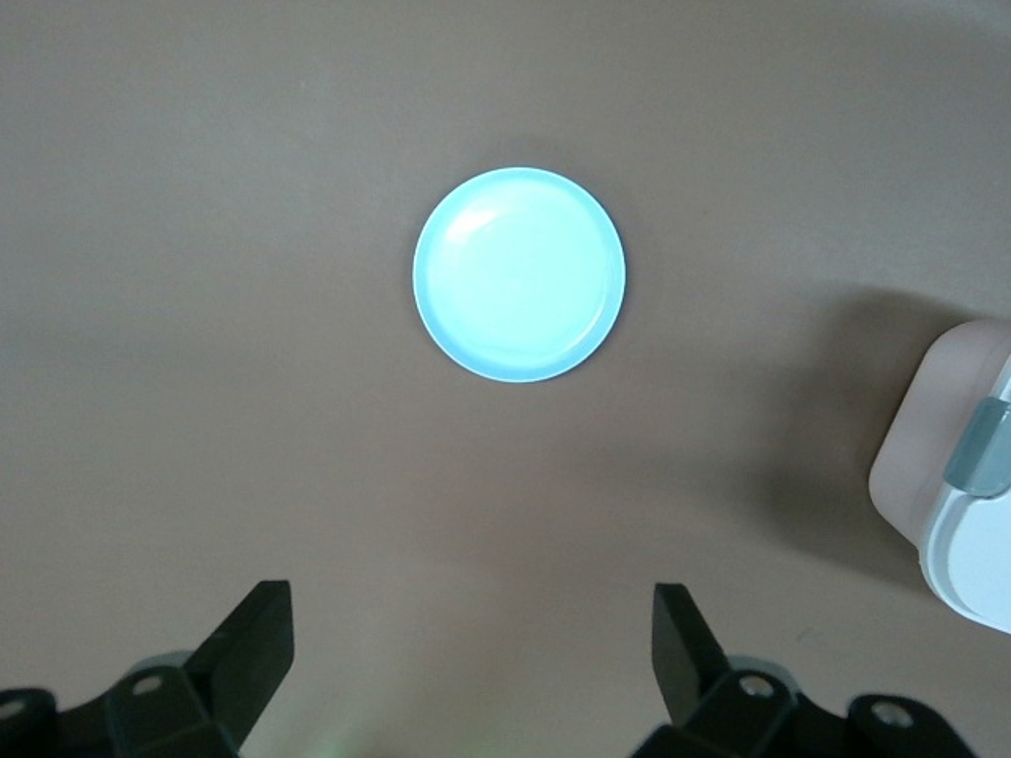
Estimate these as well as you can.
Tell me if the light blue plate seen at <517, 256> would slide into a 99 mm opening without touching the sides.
No
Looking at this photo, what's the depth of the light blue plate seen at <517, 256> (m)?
0.54
